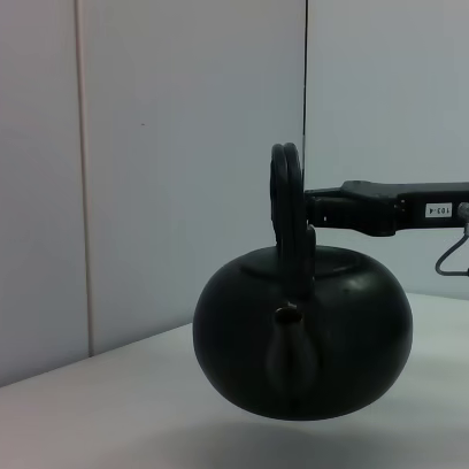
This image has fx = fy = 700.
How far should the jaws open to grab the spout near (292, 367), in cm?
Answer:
2.5 cm
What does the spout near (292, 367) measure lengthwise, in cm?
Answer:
4.9 cm
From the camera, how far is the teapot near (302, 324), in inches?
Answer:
14.0 in
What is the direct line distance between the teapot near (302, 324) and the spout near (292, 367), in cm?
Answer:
2.2 cm
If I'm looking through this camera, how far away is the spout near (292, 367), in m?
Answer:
0.356 m
